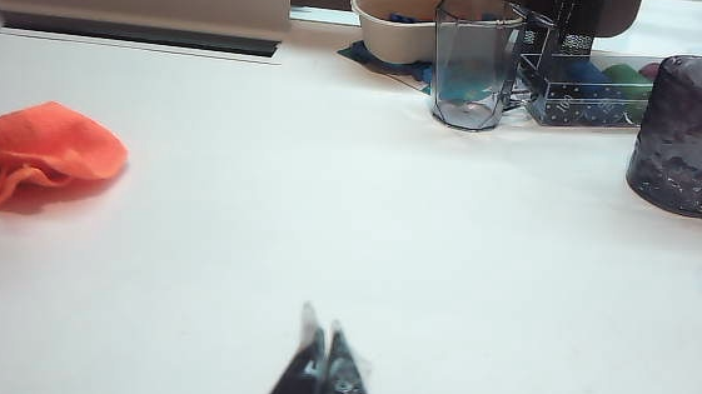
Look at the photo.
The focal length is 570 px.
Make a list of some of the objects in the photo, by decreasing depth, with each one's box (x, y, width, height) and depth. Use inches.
1. dark blue cloth: [338, 41, 94, 52], 24.9 in
2. clear plastic tray: [519, 53, 142, 73], 20.2 in

